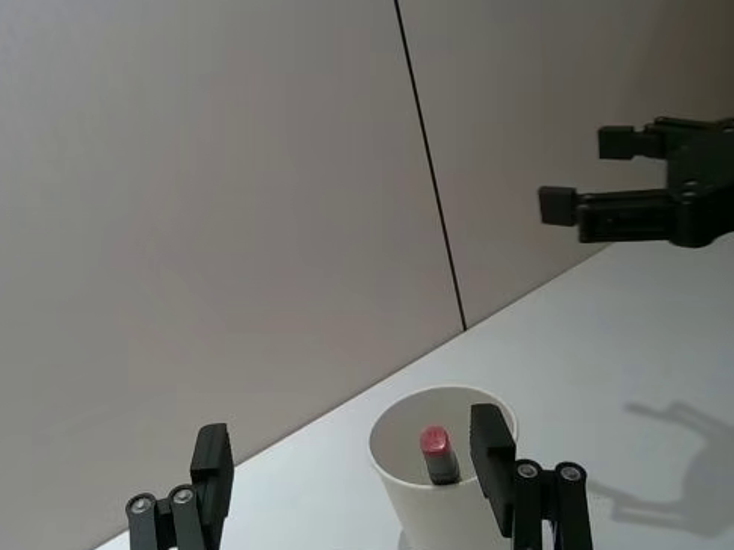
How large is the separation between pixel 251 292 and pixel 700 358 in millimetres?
392

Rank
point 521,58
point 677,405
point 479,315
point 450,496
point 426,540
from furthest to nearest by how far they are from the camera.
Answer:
1. point 479,315
2. point 521,58
3. point 677,405
4. point 426,540
5. point 450,496

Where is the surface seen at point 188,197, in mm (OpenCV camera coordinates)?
(-141, -61, 456)

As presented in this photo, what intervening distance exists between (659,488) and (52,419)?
1.436 feet

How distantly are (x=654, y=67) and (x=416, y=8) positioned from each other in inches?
13.99

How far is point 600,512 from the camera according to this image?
0.417 m

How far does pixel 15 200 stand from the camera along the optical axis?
1.282ft

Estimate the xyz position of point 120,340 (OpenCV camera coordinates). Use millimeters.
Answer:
(-193, 51, 455)

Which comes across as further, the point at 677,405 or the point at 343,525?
the point at 677,405

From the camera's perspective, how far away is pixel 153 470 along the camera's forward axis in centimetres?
49.6

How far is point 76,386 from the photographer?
17.48 inches

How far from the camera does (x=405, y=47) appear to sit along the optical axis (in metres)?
0.533

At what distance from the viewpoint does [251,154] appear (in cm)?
47.6

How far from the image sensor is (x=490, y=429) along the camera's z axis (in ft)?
0.600

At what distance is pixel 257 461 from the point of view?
1.755 ft

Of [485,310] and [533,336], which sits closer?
[533,336]

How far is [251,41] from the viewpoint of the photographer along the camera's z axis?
453 millimetres

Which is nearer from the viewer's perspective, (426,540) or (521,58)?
(426,540)

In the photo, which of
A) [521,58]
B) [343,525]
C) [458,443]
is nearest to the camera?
[458,443]

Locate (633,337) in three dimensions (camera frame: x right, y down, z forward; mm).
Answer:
(249, 58, 581)

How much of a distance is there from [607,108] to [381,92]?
1.026 ft

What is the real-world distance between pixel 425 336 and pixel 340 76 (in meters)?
0.276

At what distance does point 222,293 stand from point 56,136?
0.177m
